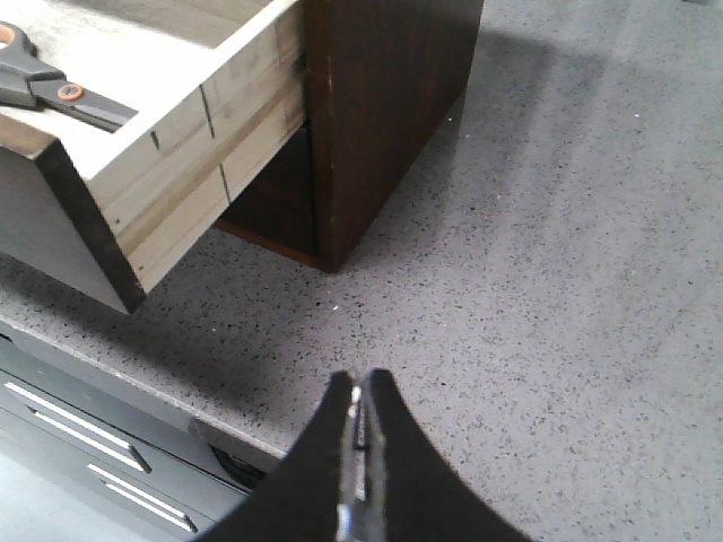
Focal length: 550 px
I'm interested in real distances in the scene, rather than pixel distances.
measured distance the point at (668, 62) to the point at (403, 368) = 42.5 centimetres
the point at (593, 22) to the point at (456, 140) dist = 25.8 centimetres
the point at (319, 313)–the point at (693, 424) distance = 21.5 centimetres
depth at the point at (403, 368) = 31.7 centimetres
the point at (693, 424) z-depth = 29.8 centimetres
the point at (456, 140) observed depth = 45.0 centimetres
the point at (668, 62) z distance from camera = 53.3 centimetres
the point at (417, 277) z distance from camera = 35.8 centimetres
